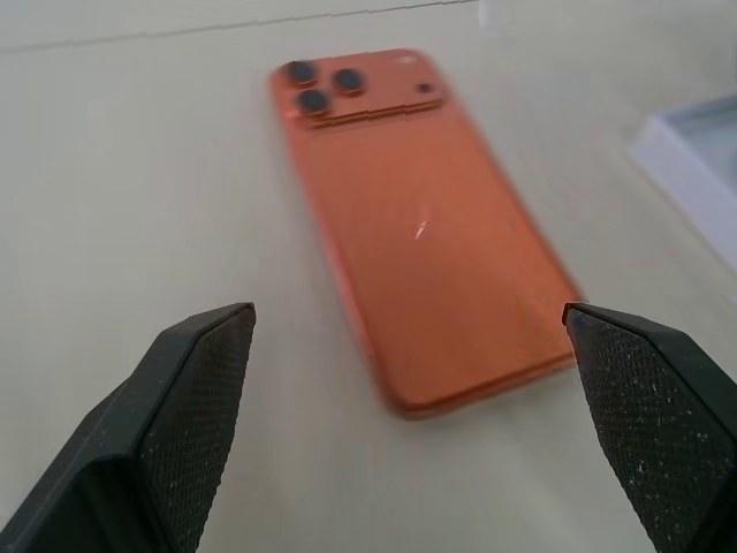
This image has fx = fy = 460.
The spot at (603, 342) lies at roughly 86 millimetres from the camera.
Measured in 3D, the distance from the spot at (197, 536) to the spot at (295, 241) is 113 millimetres.
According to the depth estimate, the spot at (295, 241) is 169 millimetres from the camera.
